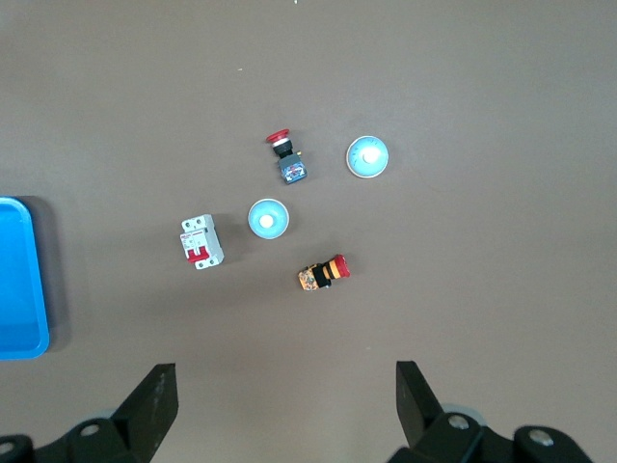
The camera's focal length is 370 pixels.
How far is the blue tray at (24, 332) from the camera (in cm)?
60.0
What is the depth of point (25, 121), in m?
0.572
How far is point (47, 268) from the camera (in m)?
0.608
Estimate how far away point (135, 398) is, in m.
0.119
